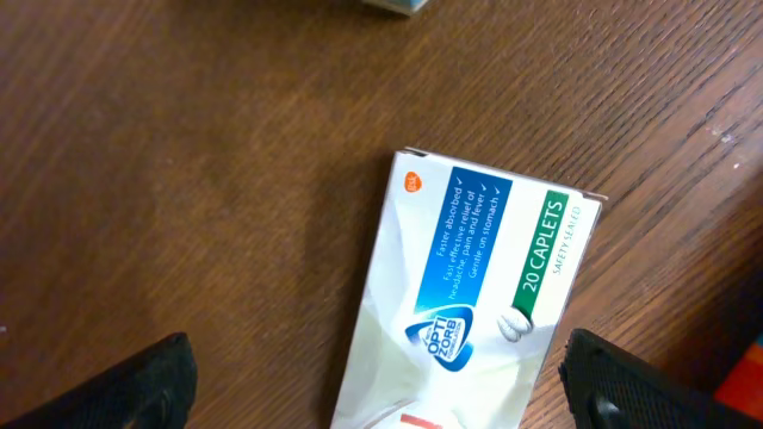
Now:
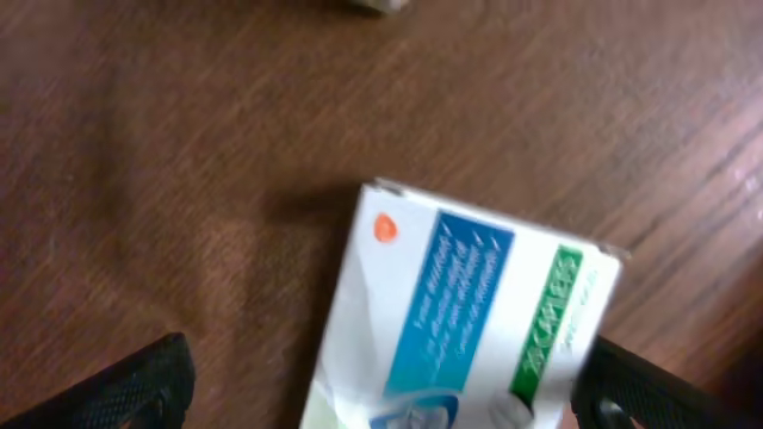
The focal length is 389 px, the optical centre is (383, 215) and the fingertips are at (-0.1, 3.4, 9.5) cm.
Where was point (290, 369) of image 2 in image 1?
[342, 305]
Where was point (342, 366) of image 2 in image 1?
[383, 287]
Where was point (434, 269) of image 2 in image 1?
[450, 211]
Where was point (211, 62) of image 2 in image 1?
[274, 64]
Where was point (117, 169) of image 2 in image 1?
[205, 152]
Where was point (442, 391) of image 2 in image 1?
[460, 304]
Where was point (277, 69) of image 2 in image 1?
[325, 66]
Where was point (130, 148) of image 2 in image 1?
[214, 136]
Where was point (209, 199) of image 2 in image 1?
[275, 171]
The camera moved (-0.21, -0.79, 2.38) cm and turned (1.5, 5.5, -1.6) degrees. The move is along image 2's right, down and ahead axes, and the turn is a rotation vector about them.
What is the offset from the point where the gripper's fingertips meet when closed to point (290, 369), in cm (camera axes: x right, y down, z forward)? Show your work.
Same point in image 1: (342, 305)
Lens distortion: small
Without the rotation = (342, 305) rotated by (-1.5, -5.5, 1.6) degrees = (301, 316)
Parallax in y = 316 - 369 = -53 px
Pixels from centre = 316 - 215 = 101 px
Depth = (focal length × move down - pixels from centre × move ahead) / parallax = (389 × (-0.79) - 101 × 2.38) / (-53) = (-307.31 - 240.38) / (-53) = -547.69 / (-53) = 10.3 cm
Right of the camera = (x - centre x) × depth / focal length = (290 - 383) × 10.3 / 389 = -2.5 cm
Down from the camera = (y - centre y) × depth / focal length = (369 - 215) × 10.3 / 389 = 4.1 cm
From the fingertips = (right, down, depth) - fingertips = (-2.5, 4.1, 10.3) - (-0.1, 3.4, 9.5) = (-2.4, 0.7, 0.8) cm
Between the fingers? maybe
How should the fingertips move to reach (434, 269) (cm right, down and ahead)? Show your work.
Same point in image 1: (450, 211)
Lens distortion: small
Without the rotation = (450, 211) rotated by (-1.5, -5.5, 1.6) degrees = (412, 223)
Parallax in y = 223 - 269 = -46 px
Pixels from centre = 223 - 215 = 8 px
Depth = (focal length × move down - pixels from centre × move ahead) / parallax = (389 × (-0.79) - 8 × 2.38) / (-46) = (-307.31 - 19.04) / (-46) = -326.35 / (-46) = 7.1 cm
Right of the camera = (x - centre x) × depth / focal length = (434 - 383) × 7.1 / 389 = 0.9 cm
Down from the camera = (y - centre y) × depth / focal length = (269 - 215) × 7.1 / 389 = 1.0 cm
From the fingertips = (right, down, depth) - fingertips = (0.9, 1.0, 7.1) - (-0.1, 3.4, 9.5) = (1.0, -2.4, -2.4) cm
Between the fingers? no
